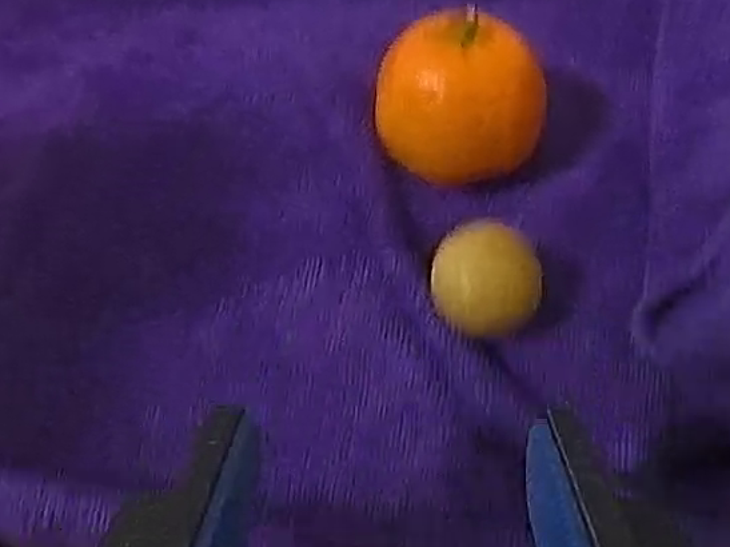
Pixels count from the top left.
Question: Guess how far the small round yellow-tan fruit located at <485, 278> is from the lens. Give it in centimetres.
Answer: 17 centimetres.

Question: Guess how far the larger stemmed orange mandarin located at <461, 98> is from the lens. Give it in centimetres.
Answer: 19 centimetres.

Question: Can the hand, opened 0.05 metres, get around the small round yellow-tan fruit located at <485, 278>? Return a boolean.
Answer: True

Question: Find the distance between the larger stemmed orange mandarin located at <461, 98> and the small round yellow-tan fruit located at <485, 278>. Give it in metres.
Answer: 0.04 metres.

